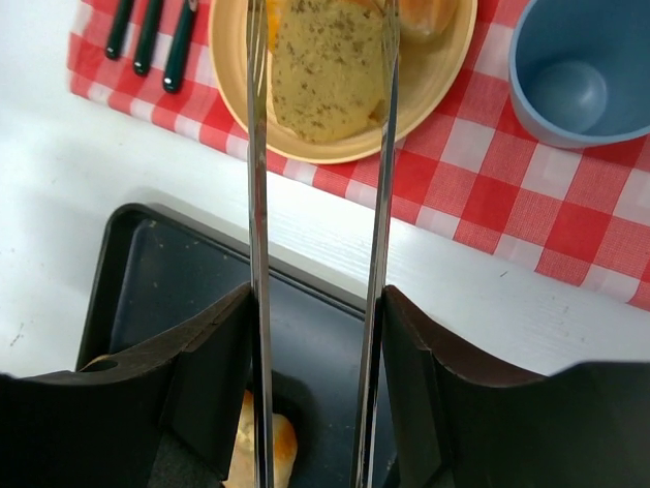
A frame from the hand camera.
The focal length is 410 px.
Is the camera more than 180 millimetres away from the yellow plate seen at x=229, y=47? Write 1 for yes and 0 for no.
1
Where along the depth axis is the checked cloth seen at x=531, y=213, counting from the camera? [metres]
0.267 metres, roughly.
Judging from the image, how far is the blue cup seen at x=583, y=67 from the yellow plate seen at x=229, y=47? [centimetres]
Estimated: 25.5 centimetres.
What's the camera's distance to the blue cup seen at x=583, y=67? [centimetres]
It's roughly 25.0 centimetres from the lens.
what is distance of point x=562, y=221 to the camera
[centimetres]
That's 26.0 centimetres.
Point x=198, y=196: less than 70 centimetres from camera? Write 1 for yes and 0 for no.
1
